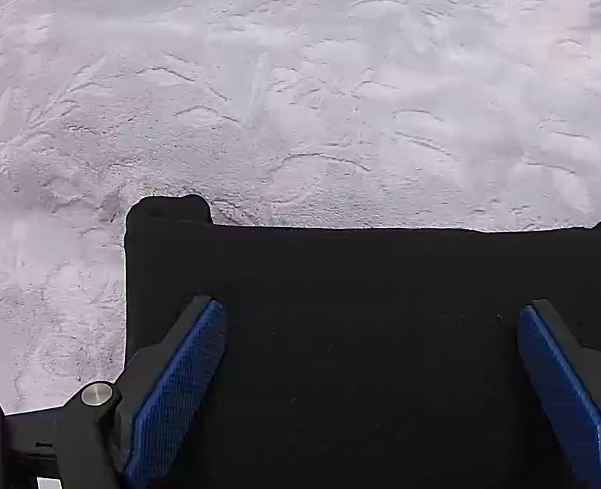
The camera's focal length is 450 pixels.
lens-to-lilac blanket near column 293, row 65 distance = 215 mm
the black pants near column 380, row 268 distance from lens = 130 mm
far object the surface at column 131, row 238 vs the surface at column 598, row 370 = the surface at column 131, row 238
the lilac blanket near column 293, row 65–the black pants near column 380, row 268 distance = 133 mm
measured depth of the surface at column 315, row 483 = 103 mm
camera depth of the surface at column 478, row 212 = 181 mm
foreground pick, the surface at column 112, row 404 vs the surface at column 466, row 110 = the surface at column 112, row 404
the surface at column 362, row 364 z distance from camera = 117 mm
